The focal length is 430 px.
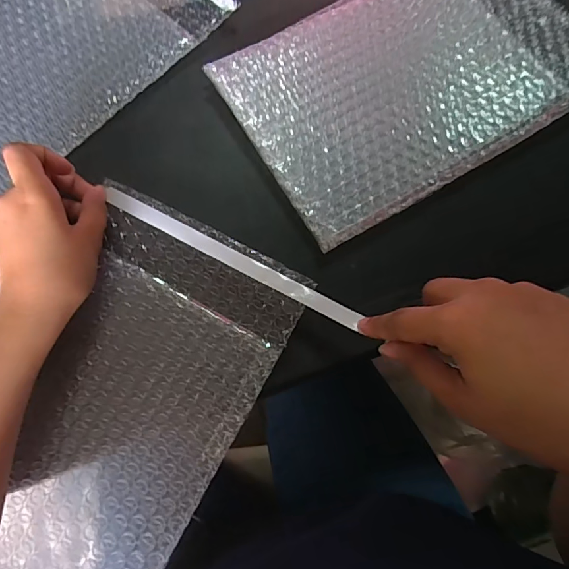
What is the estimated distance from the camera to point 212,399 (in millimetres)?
291

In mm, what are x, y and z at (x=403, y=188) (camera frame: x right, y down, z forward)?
(91, -75, 347)

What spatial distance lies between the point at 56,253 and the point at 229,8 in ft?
0.870

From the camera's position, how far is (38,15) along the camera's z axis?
0.366 meters

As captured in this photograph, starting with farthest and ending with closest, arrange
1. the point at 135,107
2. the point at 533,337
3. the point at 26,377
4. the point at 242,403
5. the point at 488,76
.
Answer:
1. the point at 488,76
2. the point at 135,107
3. the point at 242,403
4. the point at 26,377
5. the point at 533,337

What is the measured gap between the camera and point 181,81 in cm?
35.9

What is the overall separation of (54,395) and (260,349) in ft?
0.482

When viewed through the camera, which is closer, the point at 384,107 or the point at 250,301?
the point at 250,301

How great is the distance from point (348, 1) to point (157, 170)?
231 mm

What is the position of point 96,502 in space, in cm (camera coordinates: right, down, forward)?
(-12.6, 14.5, 27.0)

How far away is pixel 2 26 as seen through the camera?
359mm

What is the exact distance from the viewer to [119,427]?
28.2 cm

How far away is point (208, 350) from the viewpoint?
298 mm

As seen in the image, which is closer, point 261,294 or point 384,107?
point 261,294

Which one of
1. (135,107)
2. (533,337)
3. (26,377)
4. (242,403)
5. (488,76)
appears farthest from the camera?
(488,76)

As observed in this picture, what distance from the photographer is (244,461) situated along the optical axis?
1.836ft

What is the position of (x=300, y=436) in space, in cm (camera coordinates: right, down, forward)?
(1.7, 19.3, 54.1)

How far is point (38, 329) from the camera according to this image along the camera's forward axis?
0.246 meters

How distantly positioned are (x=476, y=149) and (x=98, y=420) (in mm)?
354

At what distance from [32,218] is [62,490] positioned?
0.181 metres

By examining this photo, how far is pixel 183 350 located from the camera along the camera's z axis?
298 millimetres

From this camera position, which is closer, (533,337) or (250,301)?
(533,337)

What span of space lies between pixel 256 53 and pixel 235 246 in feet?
0.570
